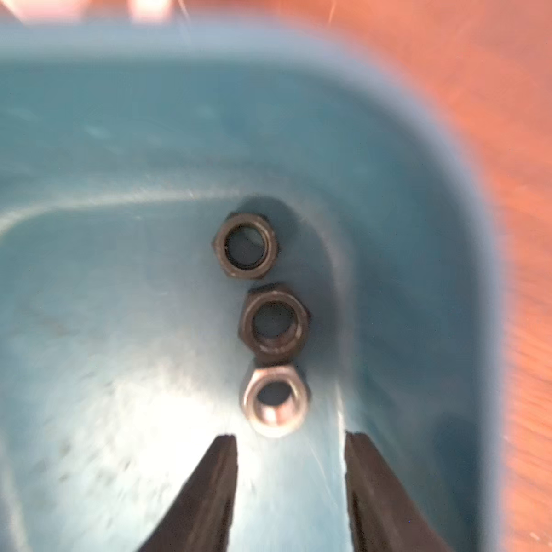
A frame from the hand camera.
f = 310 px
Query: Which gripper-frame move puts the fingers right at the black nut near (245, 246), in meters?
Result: 0.018 m to the left, 0.045 m up and 0.048 m forward.
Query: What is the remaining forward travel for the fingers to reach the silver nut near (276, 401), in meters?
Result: 0.029 m.
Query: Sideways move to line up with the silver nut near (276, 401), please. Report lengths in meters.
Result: 0.007 m to the left.
